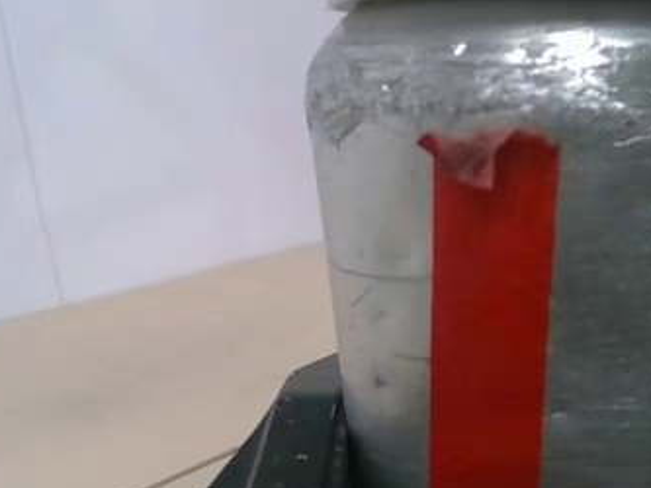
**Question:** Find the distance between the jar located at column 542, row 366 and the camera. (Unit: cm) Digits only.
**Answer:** 6

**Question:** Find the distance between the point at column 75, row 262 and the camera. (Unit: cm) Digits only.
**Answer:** 69

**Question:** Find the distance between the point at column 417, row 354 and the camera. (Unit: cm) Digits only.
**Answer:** 6

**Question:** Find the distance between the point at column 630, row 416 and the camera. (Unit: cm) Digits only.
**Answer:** 6

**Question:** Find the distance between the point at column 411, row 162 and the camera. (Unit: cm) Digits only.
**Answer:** 6

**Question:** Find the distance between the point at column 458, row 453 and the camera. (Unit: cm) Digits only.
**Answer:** 6

